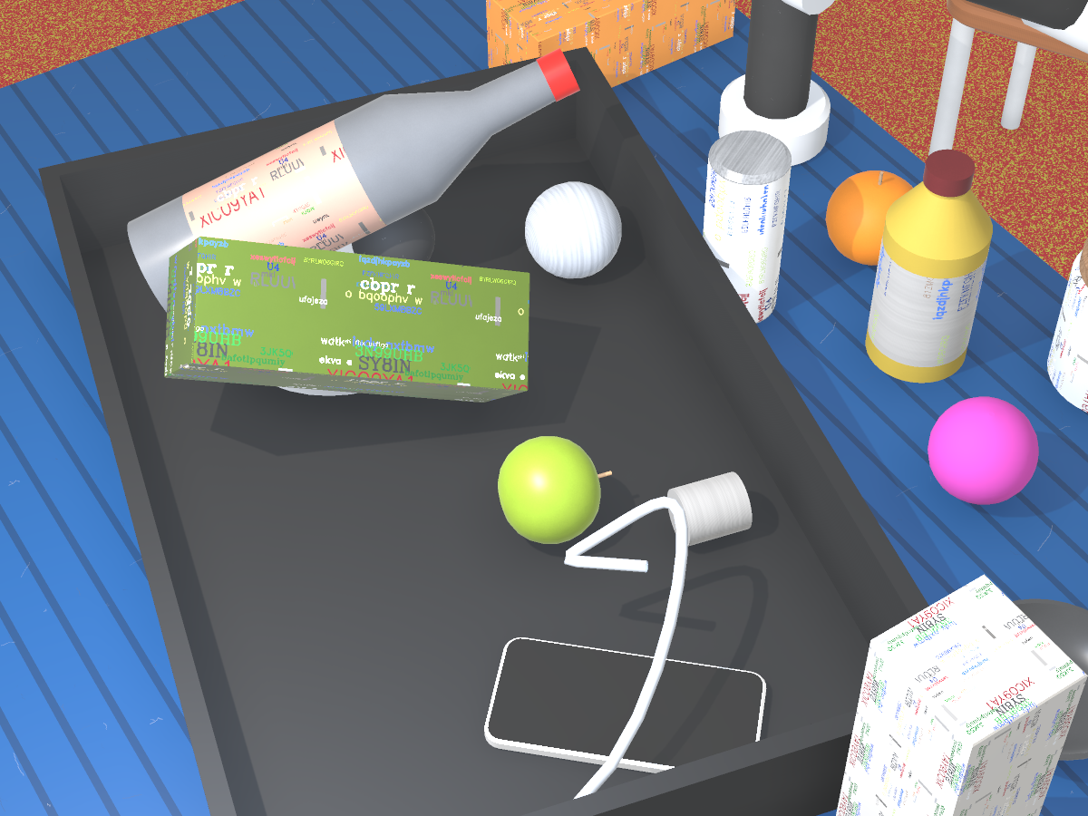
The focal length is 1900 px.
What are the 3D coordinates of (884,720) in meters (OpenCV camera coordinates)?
(0.161, 0.147, 0.896)

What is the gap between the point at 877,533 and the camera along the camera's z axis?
42.32 inches

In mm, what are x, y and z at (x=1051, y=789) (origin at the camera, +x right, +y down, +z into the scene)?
(280, 210, 1047)

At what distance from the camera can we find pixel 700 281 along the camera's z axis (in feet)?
4.053

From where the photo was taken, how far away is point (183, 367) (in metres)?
1.114

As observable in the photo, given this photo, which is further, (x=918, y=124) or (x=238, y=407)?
(x=918, y=124)

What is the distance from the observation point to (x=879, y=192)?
129.5 cm

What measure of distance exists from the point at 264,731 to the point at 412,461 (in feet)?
0.708

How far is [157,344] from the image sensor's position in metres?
1.284

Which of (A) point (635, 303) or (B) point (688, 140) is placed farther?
(B) point (688, 140)

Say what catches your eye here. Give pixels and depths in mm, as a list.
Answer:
- ball (983, 451): 1139 mm
- can (748, 214): 1215 mm

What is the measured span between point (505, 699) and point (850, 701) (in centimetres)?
19.7

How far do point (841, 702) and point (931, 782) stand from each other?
20.3cm

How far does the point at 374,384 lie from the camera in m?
1.169

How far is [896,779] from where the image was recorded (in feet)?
2.990

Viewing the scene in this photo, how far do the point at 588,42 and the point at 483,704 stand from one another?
56.6 centimetres

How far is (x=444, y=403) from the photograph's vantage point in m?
1.244

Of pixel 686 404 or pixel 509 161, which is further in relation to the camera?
pixel 509 161
